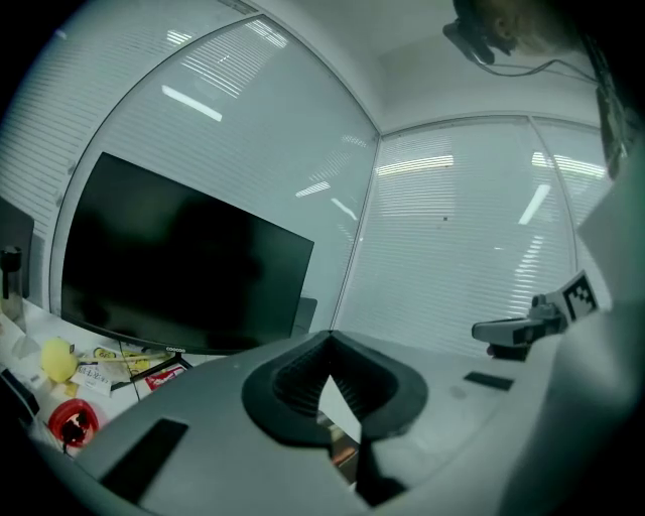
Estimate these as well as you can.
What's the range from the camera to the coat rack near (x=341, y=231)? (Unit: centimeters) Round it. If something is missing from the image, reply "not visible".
not visible
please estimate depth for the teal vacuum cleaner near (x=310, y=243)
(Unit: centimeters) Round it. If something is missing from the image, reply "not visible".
not visible
Locate the large dark monitor with one point. If something is missing from the image, reply "not visible".
(x=182, y=262)
